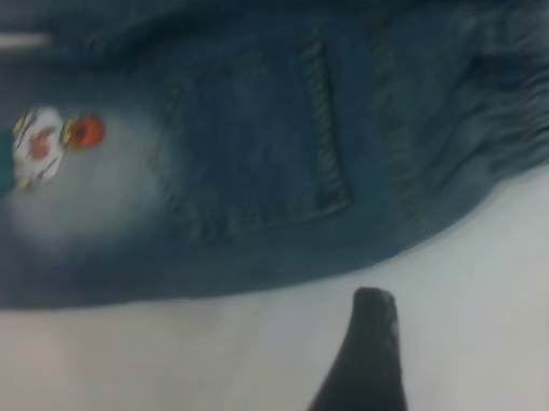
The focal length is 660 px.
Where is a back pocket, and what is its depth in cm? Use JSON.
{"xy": [245, 159], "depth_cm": 43.5}
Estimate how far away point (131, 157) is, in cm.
46.5
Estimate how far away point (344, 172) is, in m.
0.406
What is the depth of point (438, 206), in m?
0.384
